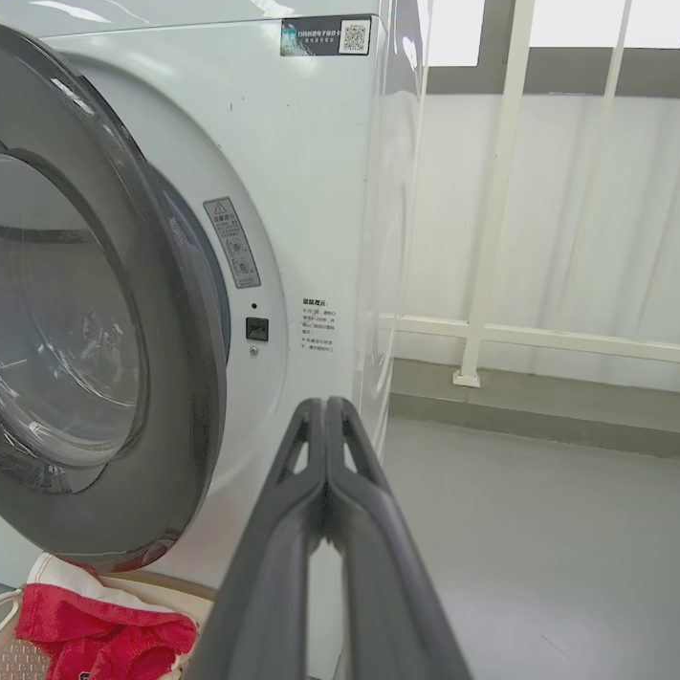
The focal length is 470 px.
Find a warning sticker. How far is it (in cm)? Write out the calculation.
Location: (218, 208)
Opposite edges: (216, 199), (251, 287)
Apparent span = sqrt((251 - 216)^2 + (287 - 199)^2) = 95 px
Actual span ≈ 8.2 cm
Distance = focal length * actual span / apparent span = 470 * 8.2 / 95 = 40.6 cm
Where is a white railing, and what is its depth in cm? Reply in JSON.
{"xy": [477, 332], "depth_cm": 116.5}
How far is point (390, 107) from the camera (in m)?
0.405
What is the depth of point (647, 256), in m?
1.096
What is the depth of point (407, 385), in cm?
120.0
